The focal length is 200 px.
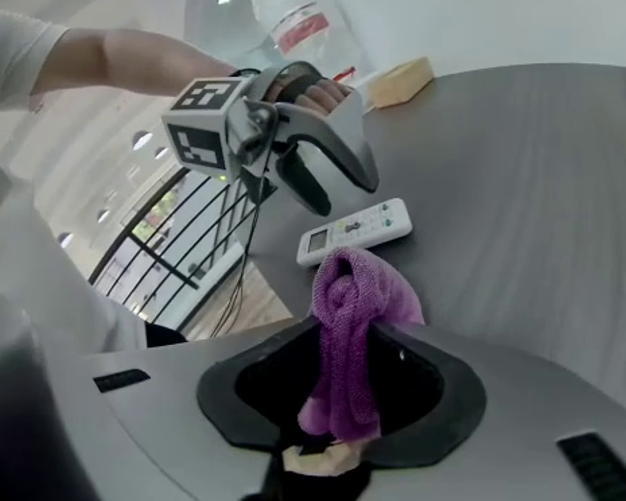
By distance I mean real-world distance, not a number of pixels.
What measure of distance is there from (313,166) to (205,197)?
2.12 metres

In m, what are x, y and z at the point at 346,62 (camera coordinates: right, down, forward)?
(0.096, -0.631, 0.502)

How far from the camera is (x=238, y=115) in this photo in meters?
0.14

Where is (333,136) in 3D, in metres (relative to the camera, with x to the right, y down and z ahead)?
(0.015, -0.091, 0.146)

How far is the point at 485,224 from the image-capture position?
14.1 cm

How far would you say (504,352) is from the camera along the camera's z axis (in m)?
0.10

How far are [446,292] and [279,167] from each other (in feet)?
0.65

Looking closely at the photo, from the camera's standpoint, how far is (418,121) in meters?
0.32

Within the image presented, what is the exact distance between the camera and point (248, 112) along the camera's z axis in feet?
0.46

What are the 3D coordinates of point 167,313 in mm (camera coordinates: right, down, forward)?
(-1795, 811, 2287)

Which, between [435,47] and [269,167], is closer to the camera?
[269,167]

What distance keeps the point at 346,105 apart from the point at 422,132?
0.759 feet

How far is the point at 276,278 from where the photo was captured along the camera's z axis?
272 millimetres

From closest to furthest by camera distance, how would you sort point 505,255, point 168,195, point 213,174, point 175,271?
point 505,255, point 213,174, point 168,195, point 175,271

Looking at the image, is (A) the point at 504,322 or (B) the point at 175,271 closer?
(A) the point at 504,322

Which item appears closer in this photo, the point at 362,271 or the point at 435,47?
the point at 362,271

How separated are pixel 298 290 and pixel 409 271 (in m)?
0.12

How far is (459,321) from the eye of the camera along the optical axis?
0.391 ft

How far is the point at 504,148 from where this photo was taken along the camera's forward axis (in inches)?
6.44

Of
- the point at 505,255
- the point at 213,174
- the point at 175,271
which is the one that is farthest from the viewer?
the point at 175,271

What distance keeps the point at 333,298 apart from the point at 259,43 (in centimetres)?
513.5

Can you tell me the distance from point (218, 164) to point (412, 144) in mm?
294

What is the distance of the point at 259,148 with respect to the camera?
0.585 feet
